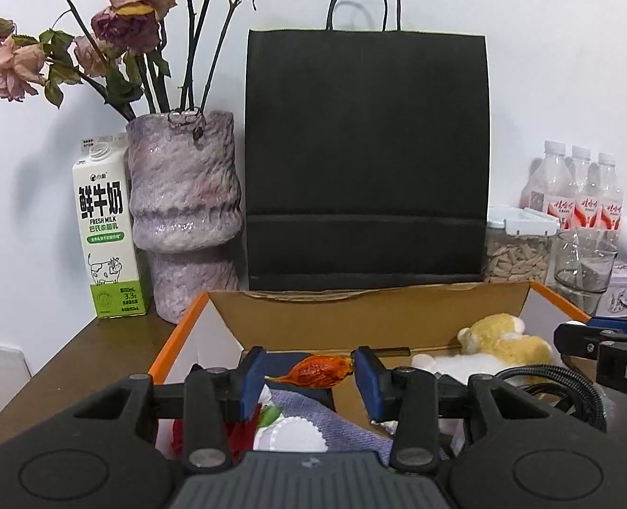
need distance the black paper bag seen at (365, 165) to pixel (330, 264)
approx 108mm
need distance pixel (67, 397) to the white scalloped disc seen at (291, 434)
approx 237mm
need distance the yellow plush toy seen at (500, 339) to the open cardboard box seen at (362, 316)
approx 125mm
need distance the milk carton seen at (109, 235) to the purple cloth seen at (343, 429)
approx 345mm
need distance pixel (594, 123) to pixel (37, 256)
approx 974mm
need distance pixel (191, 49) to pixel (350, 131)
approx 177mm
